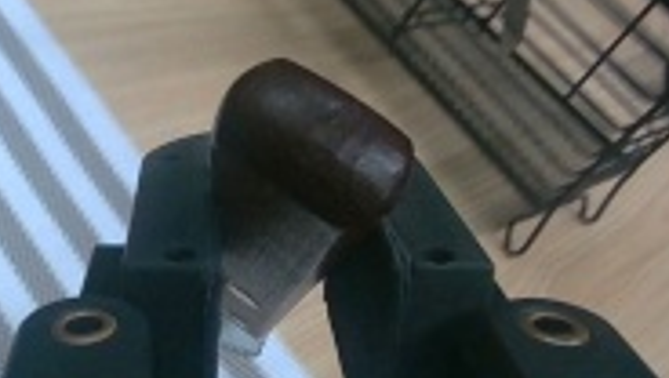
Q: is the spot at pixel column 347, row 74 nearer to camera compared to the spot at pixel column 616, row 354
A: No.
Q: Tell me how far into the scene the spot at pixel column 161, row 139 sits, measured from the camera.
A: 319 millimeters, roughly.
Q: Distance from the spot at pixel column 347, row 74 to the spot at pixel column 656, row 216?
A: ~180 millimeters
